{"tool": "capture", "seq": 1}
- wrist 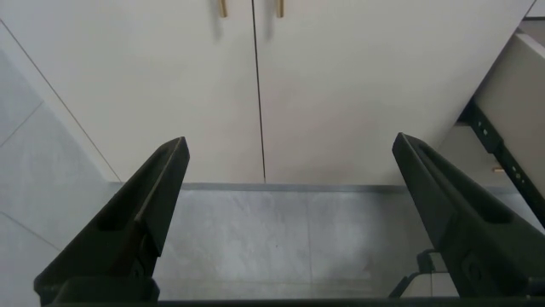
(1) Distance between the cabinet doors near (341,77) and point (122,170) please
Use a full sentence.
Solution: Measured in 3D, the distance from the cabinet doors near (341,77) to point (122,170) is 54.9 cm.
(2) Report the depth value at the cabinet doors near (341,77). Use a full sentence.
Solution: In camera coordinates, the cabinet doors near (341,77) have a depth of 48.9 cm.
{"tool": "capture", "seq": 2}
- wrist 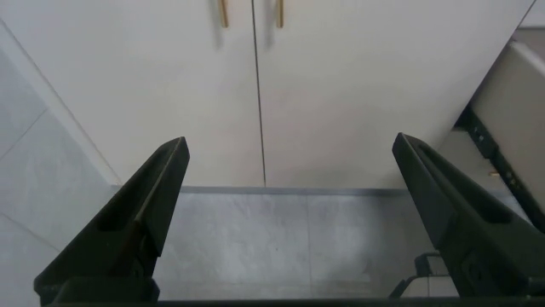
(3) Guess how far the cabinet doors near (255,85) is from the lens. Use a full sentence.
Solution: The cabinet doors near (255,85) appear at a camera distance of 50.3 cm.
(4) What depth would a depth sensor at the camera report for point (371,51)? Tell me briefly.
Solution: The distance from the camera to point (371,51) is 45.2 cm.
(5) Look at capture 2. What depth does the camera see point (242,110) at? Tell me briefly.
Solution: The camera sees point (242,110) at a depth of 54.5 cm.
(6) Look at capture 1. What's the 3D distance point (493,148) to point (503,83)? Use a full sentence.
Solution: The real-world distance between point (493,148) and point (503,83) is approximately 11.3 cm.
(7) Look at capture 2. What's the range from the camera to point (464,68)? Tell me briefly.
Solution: The camera's distance to point (464,68) comes out to 47.3 cm.
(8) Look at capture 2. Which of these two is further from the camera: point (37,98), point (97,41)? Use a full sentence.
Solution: Checking point (37,98) against point (97,41), the farther from the camera turns out to be point (37,98).
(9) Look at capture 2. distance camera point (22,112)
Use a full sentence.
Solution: Seen from the camera, point (22,112) lies at a depth of 48.8 cm.
